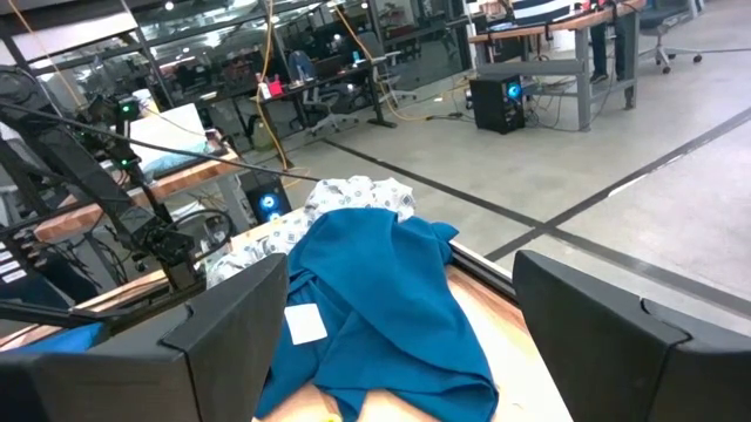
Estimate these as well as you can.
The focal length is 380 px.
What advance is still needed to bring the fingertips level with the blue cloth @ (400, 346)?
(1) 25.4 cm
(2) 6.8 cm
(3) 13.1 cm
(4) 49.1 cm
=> 1
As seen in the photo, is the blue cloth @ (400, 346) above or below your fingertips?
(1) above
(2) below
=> 2
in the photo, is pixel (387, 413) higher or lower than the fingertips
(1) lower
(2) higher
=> 1
